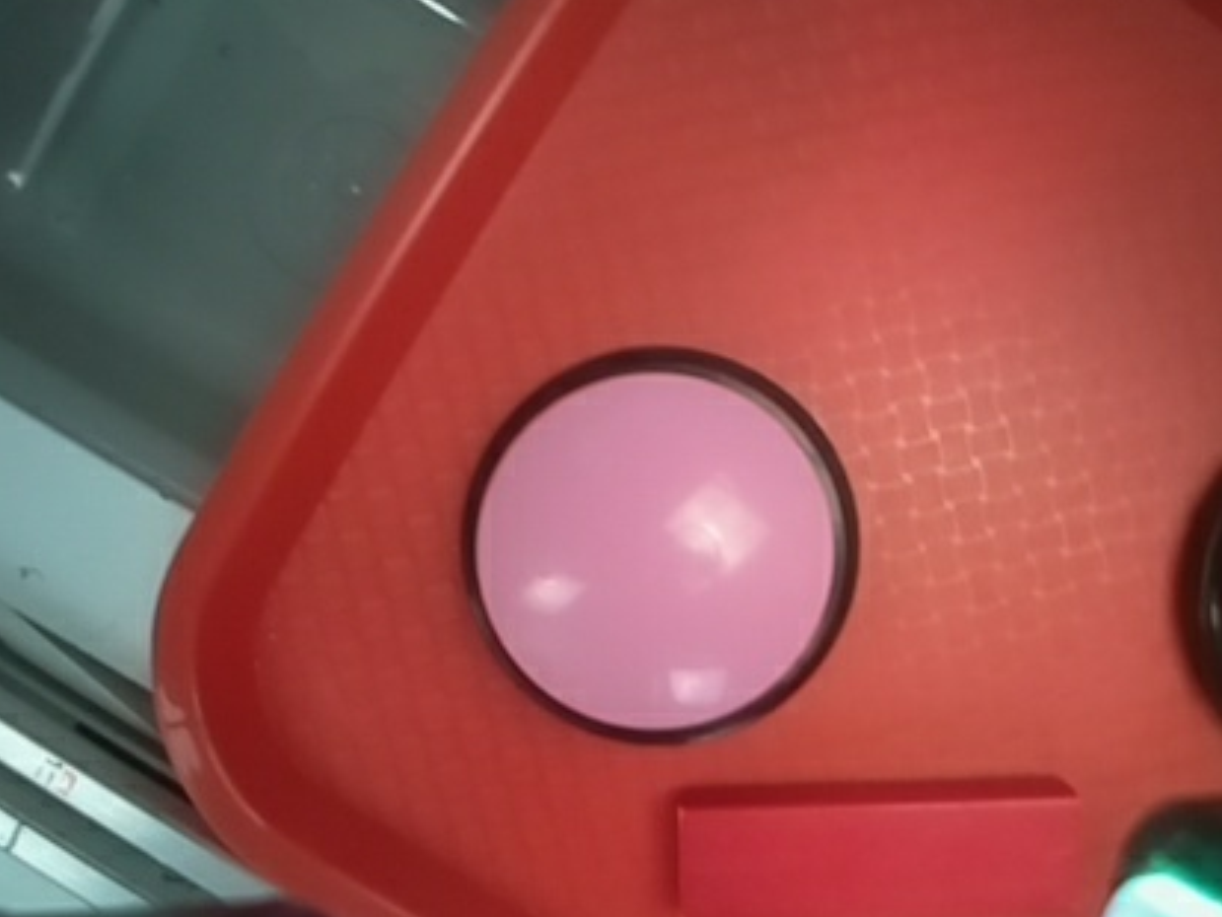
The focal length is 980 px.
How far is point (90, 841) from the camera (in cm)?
21.5
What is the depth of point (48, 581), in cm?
22.5
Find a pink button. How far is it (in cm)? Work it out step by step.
Location: (664, 551)
Opposite edges: (474, 545), (853, 545)
Span in pixels = 853 - 474 = 379 px
Real span ≈ 7.4 cm
Depth = focal length * real span / span in pixels = 980 * 7.4 / 379 = 19.1 cm
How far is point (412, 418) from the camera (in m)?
0.22
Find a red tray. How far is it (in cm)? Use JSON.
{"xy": [1057, 181], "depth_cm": 22.0}
